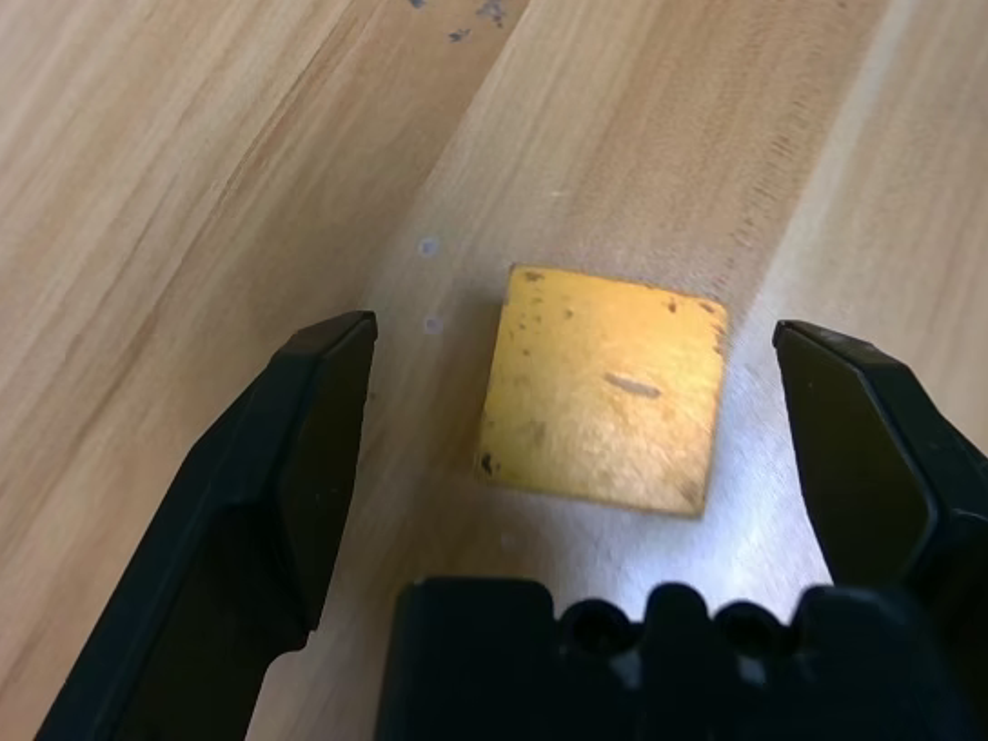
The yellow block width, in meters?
~0.038 m
